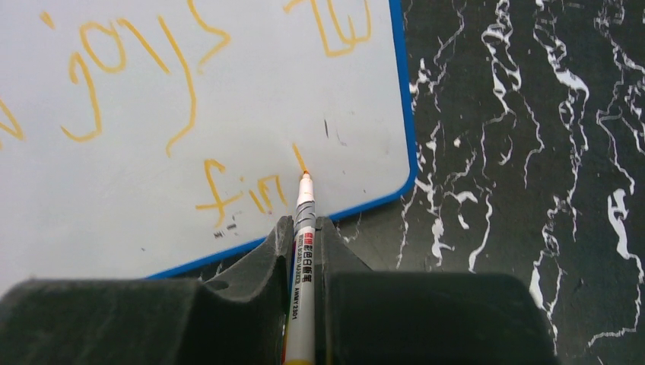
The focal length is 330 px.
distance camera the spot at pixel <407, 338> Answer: roughly 3.1 cm
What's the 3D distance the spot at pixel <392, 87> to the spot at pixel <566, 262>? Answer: roughly 17.4 cm
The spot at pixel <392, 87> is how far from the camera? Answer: roughly 19.3 cm
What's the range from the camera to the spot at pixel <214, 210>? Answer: roughly 20.7 cm
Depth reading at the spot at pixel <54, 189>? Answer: roughly 17.9 cm
